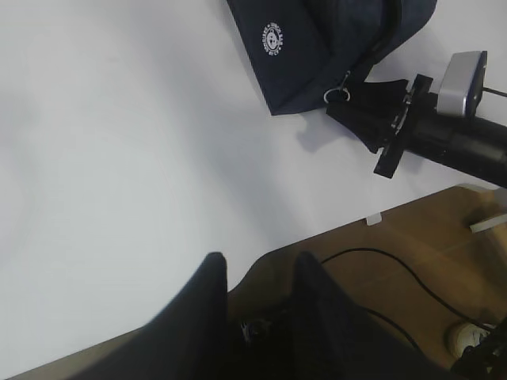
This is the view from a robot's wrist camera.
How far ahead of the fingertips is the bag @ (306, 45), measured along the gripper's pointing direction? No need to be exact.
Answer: 0.33 m
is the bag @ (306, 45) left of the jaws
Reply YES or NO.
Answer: NO
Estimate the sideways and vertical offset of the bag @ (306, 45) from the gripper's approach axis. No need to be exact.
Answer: right 0.05 m, then up 0.05 m
